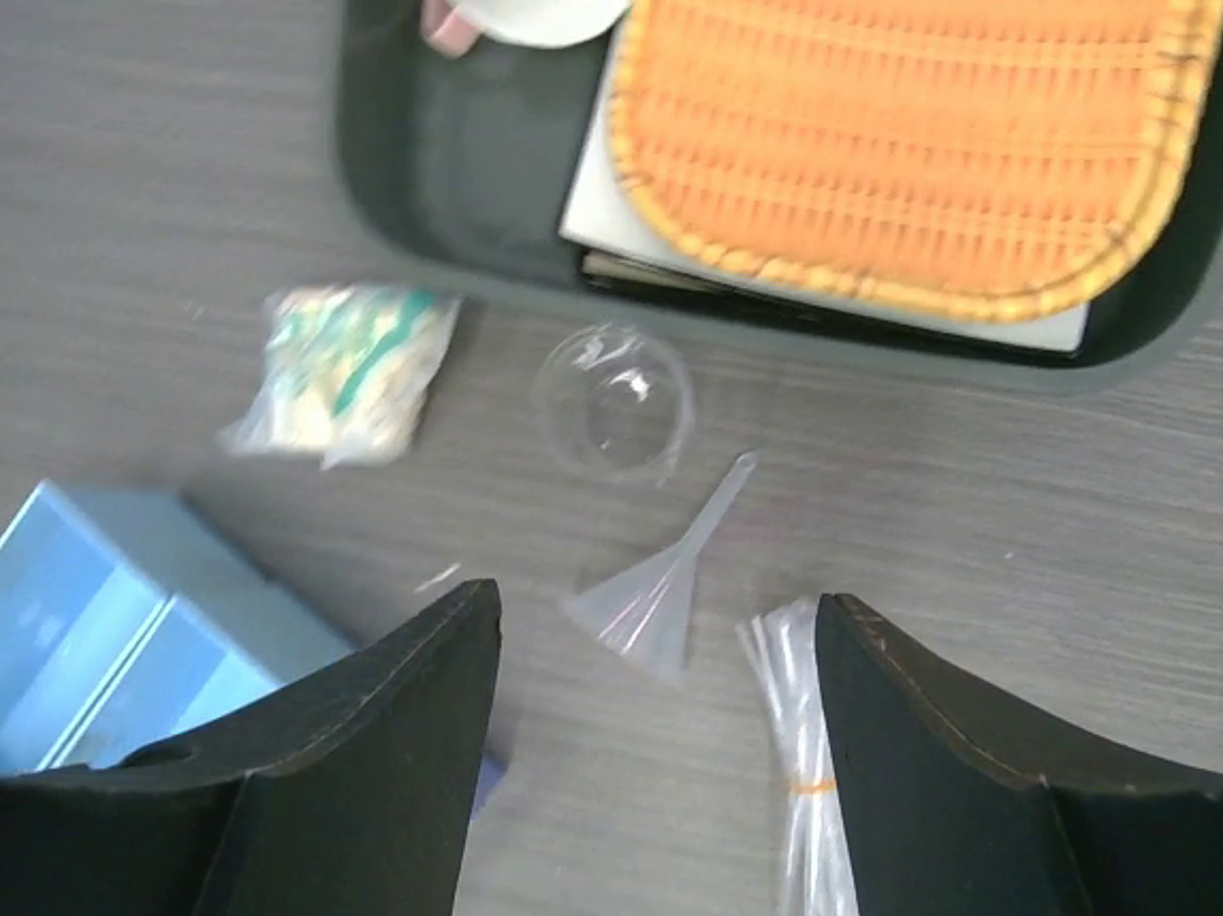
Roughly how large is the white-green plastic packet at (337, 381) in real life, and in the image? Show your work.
Real size ≈ 8.0 cm
Edge pixels: (311, 454), (372, 285)
Apparent size = √((372 - 311)² + (454 - 285)²) = 180 px
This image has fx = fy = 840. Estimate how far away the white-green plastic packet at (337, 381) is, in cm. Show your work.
Depth = focal length × real size / apparent size = 840 × 8.0 / 180 = 37.3 cm
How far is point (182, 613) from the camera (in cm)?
32.7
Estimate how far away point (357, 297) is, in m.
0.371
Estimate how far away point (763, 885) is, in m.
0.373
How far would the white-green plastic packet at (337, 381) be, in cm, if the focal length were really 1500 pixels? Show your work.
Depth = focal length × real size / apparent size = 1500 × 8.0 / 180 = 66.7 cm
